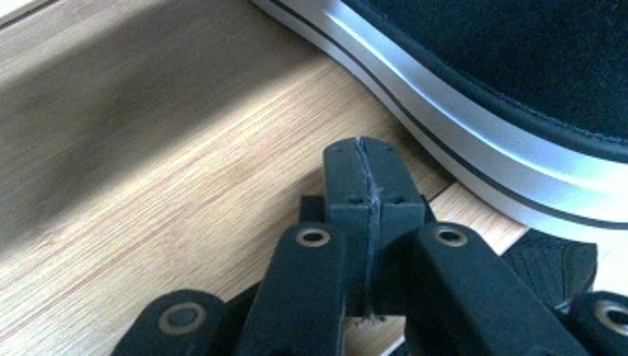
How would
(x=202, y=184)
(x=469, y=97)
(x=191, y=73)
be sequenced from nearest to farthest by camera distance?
(x=469, y=97)
(x=202, y=184)
(x=191, y=73)

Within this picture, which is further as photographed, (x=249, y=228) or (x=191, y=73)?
(x=191, y=73)

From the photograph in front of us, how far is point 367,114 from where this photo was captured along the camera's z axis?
12.8 centimetres

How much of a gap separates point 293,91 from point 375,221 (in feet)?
0.240

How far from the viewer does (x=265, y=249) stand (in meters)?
0.111

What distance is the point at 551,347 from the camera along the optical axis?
50mm

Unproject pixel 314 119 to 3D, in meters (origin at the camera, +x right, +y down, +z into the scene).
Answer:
(0.000, -0.019, 0.130)

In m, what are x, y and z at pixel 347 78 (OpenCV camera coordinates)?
(0.011, -0.034, 0.136)

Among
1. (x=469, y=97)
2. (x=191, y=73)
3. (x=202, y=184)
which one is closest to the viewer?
(x=469, y=97)

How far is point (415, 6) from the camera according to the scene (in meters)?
0.112

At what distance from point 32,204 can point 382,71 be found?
0.120 m

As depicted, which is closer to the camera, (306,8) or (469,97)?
(469,97)

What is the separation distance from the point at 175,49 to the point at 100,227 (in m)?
0.075

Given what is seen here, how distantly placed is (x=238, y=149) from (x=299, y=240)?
0.065 m

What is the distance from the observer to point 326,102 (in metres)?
0.132

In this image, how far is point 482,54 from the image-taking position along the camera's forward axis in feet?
0.338

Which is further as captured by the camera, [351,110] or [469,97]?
[351,110]

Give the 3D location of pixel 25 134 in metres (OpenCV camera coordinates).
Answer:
(-0.105, -0.016, 0.146)

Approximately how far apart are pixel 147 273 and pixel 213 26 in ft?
0.328

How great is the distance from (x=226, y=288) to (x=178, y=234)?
0.023m

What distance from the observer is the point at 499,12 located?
10.2cm

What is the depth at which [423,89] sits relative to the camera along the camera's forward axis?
0.113 m

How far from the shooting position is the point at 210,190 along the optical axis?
123mm
